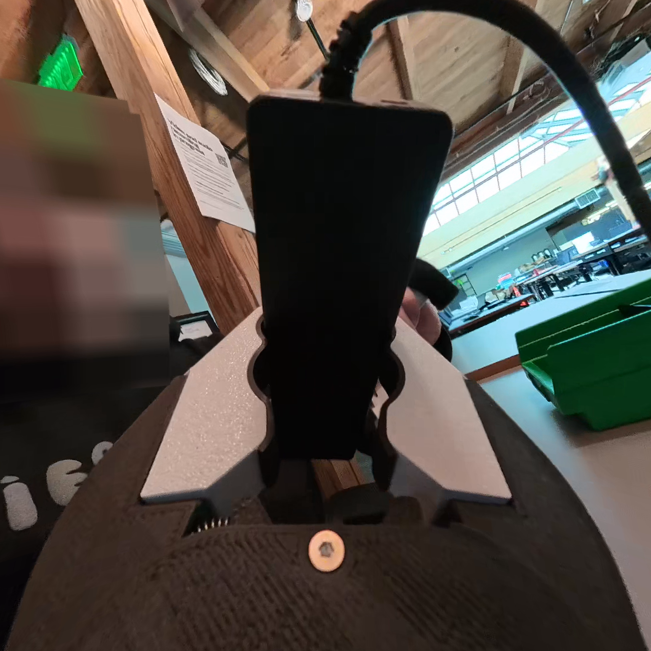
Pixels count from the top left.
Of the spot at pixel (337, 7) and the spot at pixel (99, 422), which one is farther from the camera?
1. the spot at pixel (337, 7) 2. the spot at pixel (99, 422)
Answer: 1.
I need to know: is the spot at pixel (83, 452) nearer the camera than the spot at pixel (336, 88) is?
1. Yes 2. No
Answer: 2.
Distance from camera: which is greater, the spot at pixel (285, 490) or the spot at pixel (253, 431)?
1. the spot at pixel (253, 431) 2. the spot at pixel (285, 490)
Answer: 2.
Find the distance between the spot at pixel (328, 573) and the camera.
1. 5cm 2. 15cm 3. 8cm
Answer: 1.
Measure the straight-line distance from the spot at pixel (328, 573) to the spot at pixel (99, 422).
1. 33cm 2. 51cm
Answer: 1.
